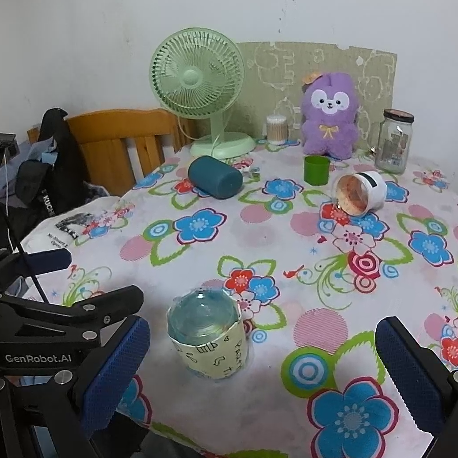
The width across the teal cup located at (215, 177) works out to 2.6 in.
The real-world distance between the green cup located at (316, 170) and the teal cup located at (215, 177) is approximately 7.4 in.
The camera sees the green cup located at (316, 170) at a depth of 19.7 in.
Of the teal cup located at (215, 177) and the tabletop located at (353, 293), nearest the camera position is the tabletop.
